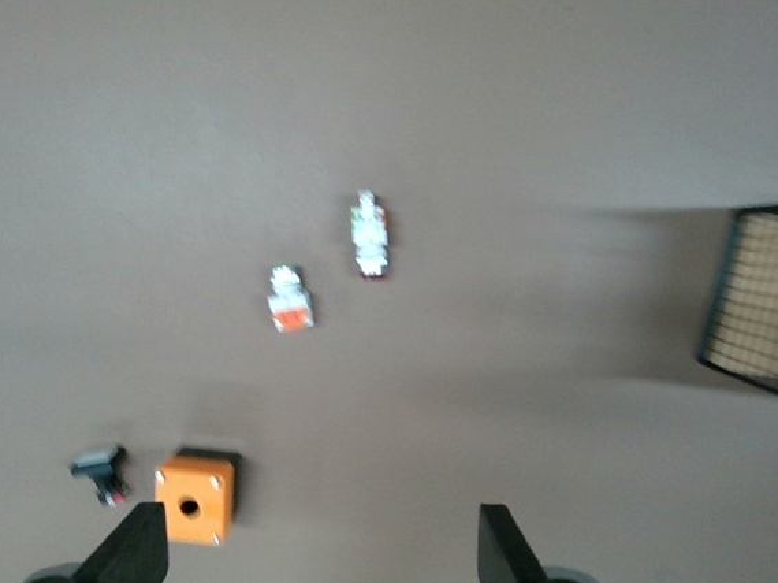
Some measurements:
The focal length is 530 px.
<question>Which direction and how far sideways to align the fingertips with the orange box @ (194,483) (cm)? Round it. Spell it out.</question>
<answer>Left: fifteen centimetres</answer>
